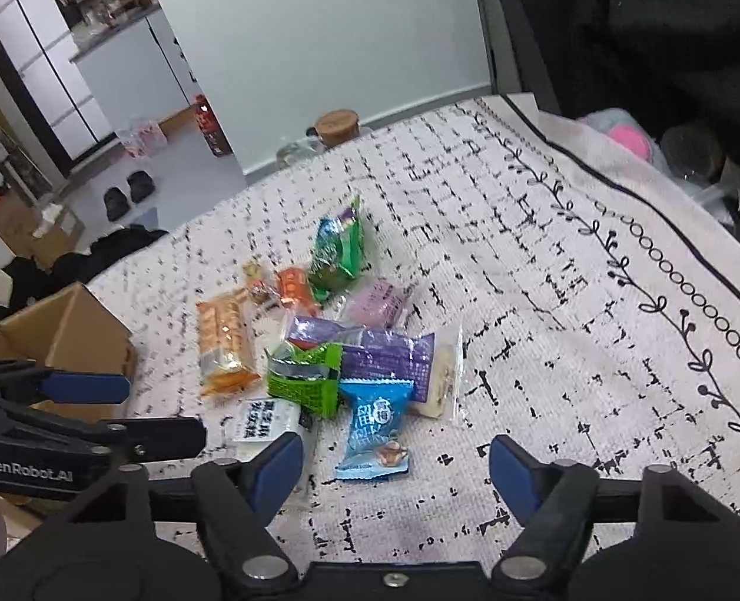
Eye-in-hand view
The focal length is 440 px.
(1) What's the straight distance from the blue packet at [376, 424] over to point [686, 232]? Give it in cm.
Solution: About 25.3 cm, straight-line.
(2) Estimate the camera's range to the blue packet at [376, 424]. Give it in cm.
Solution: It's about 23.7 cm away.
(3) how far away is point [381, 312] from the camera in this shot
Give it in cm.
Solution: 29.5 cm or so.
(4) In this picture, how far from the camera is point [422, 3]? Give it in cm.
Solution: 117.4 cm.
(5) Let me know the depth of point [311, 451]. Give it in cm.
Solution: Point [311, 451] sits about 25.9 cm away.
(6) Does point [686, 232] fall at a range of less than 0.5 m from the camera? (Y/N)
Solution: Y
